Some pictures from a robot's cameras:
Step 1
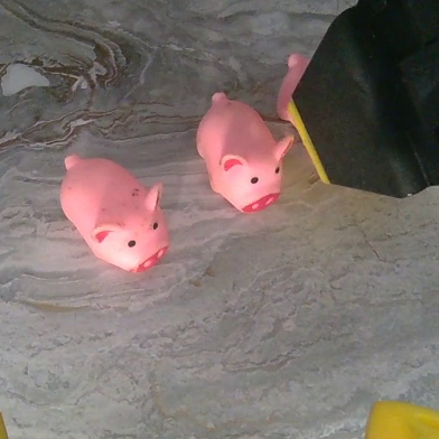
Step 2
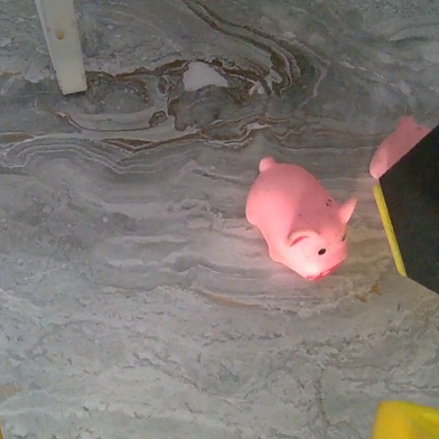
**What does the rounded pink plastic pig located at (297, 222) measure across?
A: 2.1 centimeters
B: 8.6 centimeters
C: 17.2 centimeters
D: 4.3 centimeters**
D

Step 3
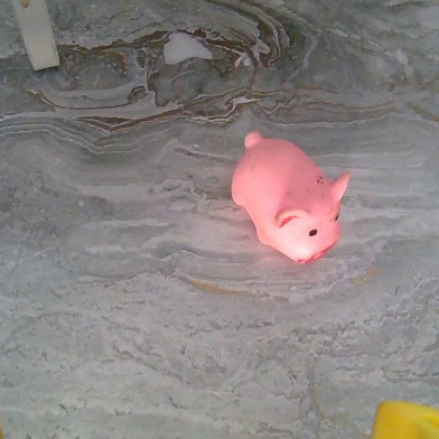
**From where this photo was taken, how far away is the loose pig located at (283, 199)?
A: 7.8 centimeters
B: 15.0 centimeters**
B

